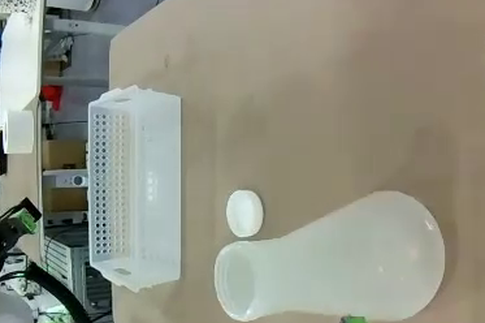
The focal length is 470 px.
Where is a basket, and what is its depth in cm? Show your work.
Location: (143, 167)
Edges: (134, 86), (134, 291)
Size in the image = 291 - 86 = 205 px
Physical size ≈ 28.1 cm
Distance from the camera = focal length × physical size / size in the image = 470 × 28.1 / 205 = 64.4 cm
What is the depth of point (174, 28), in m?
0.670
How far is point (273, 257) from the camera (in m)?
0.266
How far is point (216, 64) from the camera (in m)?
0.579
